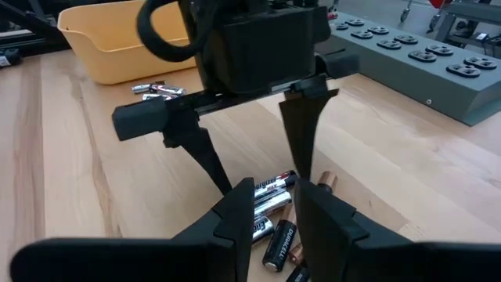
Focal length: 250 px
Will moving the gripper forward by 50 cm overshoot the grey power strip at (448, 77) at the fingertips? yep
Can you tell me if the yellow tray at (96, 27) is right or left of the grey power strip at (448, 77) in this shot? left
Would a 57 cm forward shift leave the gripper's fingertips beyond the yellow tray at (96, 27)? yep
In the image, is the yellow tray at (96, 27) down or up with respect to the grey power strip at (448, 77)? up
